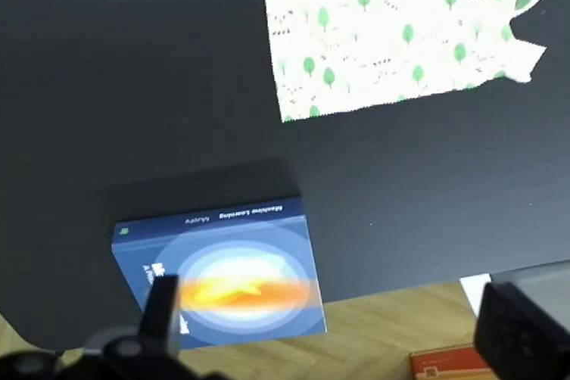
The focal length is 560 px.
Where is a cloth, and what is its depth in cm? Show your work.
Location: (391, 34)
Edge pixels: (269, 40), (518, 40)
Size in pixels = 518 - 269 = 249 px
Real size ≈ 23.6 cm
Depth = focal length × real size / size in pixels = 560 × 23.6 / 249 = 53.1 cm
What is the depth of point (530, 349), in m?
0.133
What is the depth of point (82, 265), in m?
0.759
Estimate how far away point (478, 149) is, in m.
0.616
